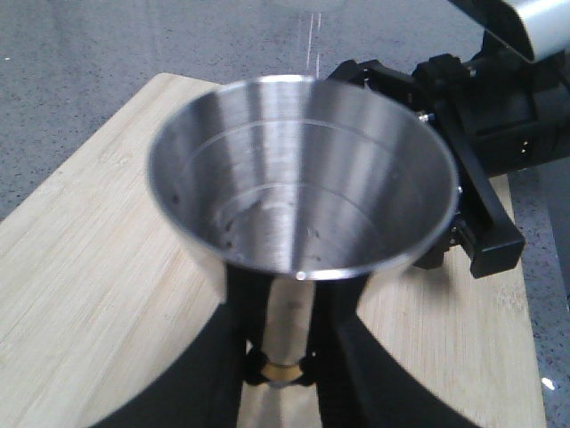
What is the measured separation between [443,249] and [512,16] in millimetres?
98

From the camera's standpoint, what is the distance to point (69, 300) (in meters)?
0.206

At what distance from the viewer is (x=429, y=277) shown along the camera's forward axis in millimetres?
230

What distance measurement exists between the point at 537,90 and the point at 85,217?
23.4cm

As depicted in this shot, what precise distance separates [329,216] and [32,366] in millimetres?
146

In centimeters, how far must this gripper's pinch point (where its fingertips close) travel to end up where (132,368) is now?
10.2

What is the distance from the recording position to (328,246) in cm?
12.6

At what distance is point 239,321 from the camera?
88mm

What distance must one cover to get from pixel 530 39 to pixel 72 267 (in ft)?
0.738

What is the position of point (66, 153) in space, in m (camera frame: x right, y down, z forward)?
(-0.152, -0.029, 0.306)

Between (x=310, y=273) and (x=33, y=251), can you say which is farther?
(x=33, y=251)

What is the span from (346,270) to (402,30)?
0.497 meters

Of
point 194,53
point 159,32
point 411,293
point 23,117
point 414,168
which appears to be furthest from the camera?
point 159,32

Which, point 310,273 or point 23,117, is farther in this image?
point 23,117

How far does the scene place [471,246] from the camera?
0.180m

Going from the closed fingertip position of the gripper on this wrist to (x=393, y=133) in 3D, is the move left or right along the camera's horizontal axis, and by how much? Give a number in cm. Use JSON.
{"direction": "right", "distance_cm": 2.5}

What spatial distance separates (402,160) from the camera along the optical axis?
10.0 cm

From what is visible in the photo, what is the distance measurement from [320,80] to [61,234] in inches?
7.45

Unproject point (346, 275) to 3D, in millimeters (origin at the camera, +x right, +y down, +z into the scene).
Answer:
(9, 12, 64)

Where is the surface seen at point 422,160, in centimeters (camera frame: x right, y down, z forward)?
(2.9, -0.7, 9.4)

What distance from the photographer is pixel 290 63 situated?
431 millimetres

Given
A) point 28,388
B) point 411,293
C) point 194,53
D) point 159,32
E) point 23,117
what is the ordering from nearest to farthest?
point 28,388 → point 411,293 → point 23,117 → point 194,53 → point 159,32

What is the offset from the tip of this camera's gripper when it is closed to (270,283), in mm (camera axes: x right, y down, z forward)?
(-2, -20, -49)

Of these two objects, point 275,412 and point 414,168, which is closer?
point 414,168

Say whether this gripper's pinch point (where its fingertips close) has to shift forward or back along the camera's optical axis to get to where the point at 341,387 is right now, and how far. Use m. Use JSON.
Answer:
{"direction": "back", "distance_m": 0.043}

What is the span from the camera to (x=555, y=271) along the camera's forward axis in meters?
0.256

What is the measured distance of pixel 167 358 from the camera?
0.190 metres
